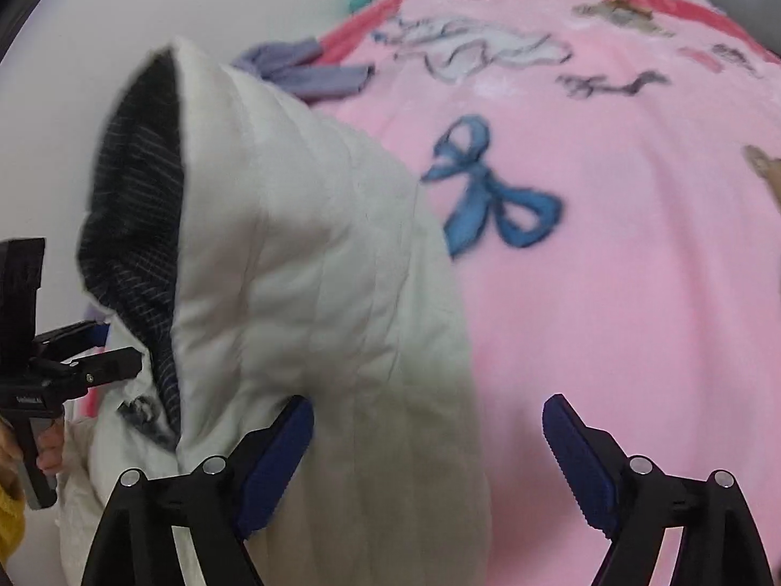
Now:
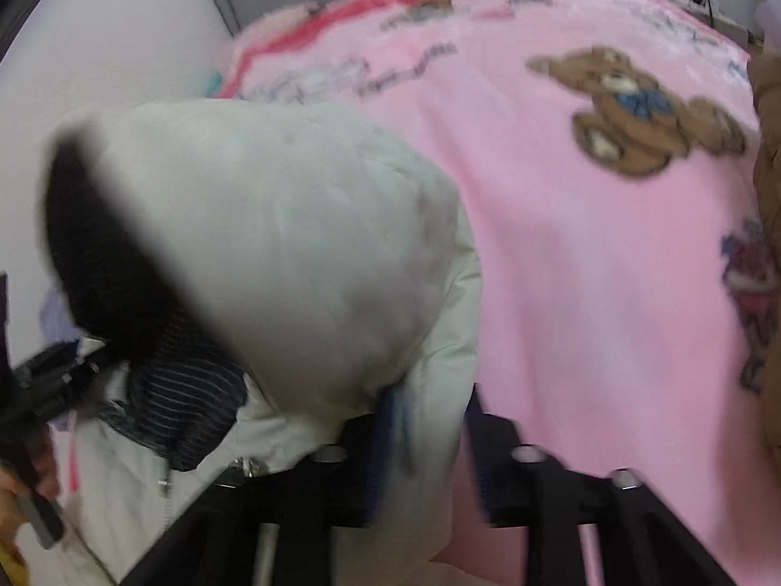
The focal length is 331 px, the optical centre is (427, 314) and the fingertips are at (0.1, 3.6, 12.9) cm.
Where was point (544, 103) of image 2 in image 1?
[764, 223]
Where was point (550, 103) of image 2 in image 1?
[768, 225]
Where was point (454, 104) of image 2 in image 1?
[686, 171]
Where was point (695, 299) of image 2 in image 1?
out of view
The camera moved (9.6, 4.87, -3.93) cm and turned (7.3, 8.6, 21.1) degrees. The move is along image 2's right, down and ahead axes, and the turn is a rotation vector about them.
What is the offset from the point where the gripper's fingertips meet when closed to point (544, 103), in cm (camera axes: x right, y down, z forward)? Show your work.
Match in image 1: (764, 223)
Lens distortion: too large to triangulate
Depth by eye ≈ 23.2 cm
Right of the camera ≈ 10.2 cm
Down from the camera ≈ -18.3 cm
Offset = (right, down, depth) - fingertips = (10.2, -18.3, 23.2) - (0.1, 3.6, 12.9) = (10.1, -21.9, 10.3) cm
Between the fingers? no
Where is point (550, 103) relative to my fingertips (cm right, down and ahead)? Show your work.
Match in image 1: (768, 225)
Lens distortion: too large to triangulate
Depth by eye ≈ 23.1 cm
Right of the camera ≈ 10.8 cm
Down from the camera ≈ -18.4 cm
Offset = (right, down, depth) - fingertips = (10.8, -18.4, 23.1) - (0.1, 3.6, 12.9) = (10.7, -22.0, 10.2) cm
Between the fingers? no
